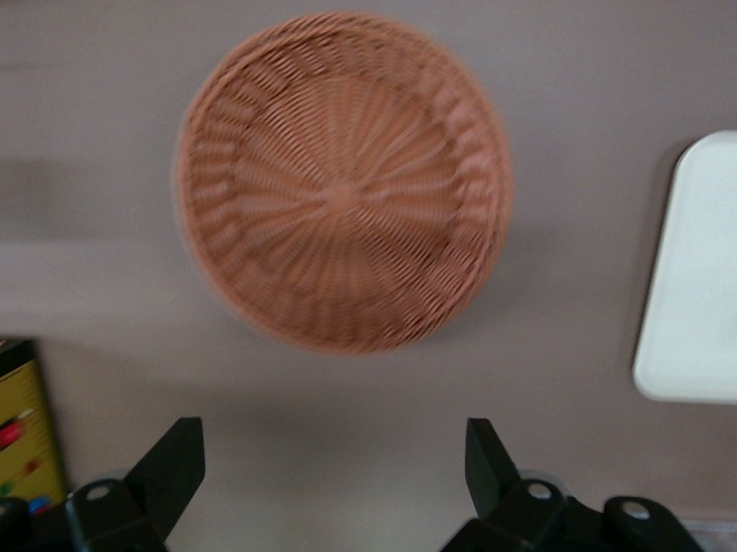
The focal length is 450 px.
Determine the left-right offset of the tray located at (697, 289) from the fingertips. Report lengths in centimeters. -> right 33.6
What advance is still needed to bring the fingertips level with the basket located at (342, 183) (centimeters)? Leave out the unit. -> 28.4
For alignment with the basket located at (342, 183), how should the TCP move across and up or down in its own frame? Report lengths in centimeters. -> left 1.4 / up 10.1
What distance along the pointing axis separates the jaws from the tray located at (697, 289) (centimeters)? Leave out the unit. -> 27.7
